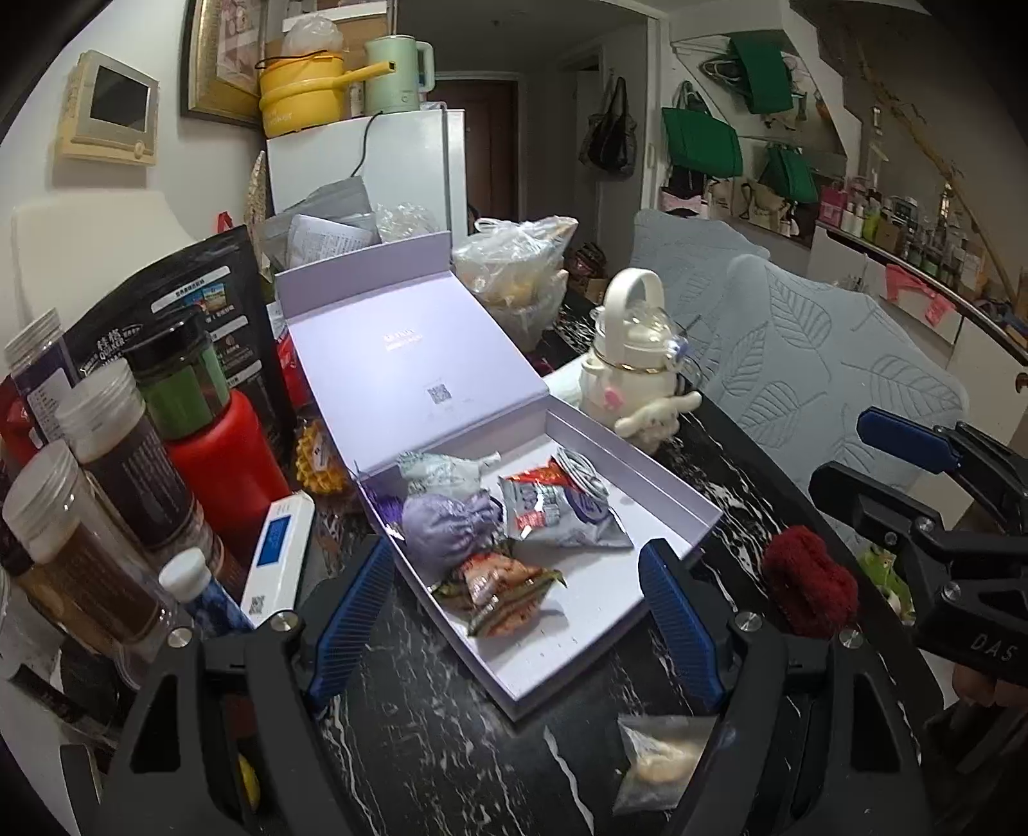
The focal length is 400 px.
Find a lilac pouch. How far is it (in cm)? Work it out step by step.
Pixel: (444, 529)
Edge pixels: (450, 499), (455, 566)
Apparent span = √((455 - 450)² + (566 - 499)²) = 67 px
Actual span ≈ 4.9 cm
Distance = focal length × actual span / apparent span = 400 × 4.9 / 67 = 29.3 cm
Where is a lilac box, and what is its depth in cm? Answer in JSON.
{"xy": [405, 361], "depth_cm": 39.0}
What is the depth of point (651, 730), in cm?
20.4
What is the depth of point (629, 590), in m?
0.296
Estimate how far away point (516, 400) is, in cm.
40.1
